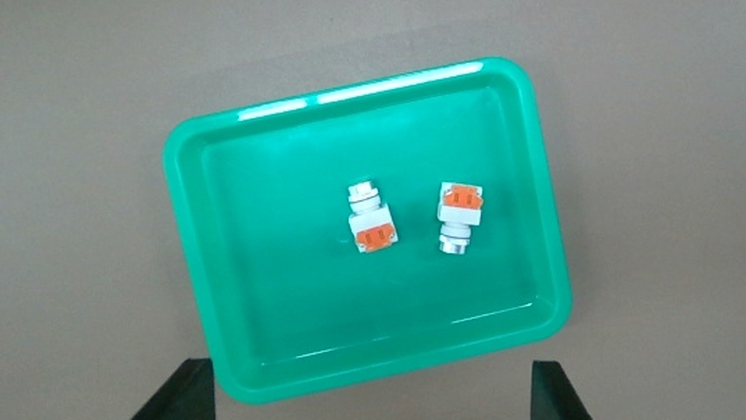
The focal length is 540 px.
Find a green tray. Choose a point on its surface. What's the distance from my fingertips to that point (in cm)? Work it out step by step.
Where the fingertips would meet: pixel (374, 372), depth ≈ 16.4 cm
Green tray: pixel (267, 246), depth ≈ 50.2 cm
Ahead = object depth − fingertip depth = 50.2 − 16.4 = 33.8 cm
Right of the fingertips ≈ -12.1 cm
Down from the fingertips ≈ 1.1 cm
Straight-line distance = √(ahead² + right² + down²) = √(33.8² + (-12.1)² + 1.1²) = 35.9 cm
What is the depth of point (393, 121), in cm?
50.2
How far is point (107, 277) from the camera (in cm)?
49.5
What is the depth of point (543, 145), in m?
0.485
